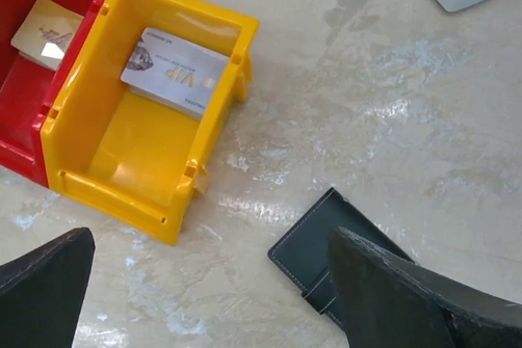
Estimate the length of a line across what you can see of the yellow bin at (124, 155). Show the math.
True size ≈ 17.8 cm
Edges: (100, 208), (197, 0)
Apparent size = √((197 − 100)² + (208 − 0)²) = 230 px
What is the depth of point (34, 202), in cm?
37.9
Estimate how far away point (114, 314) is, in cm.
35.4
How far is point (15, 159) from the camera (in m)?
0.34
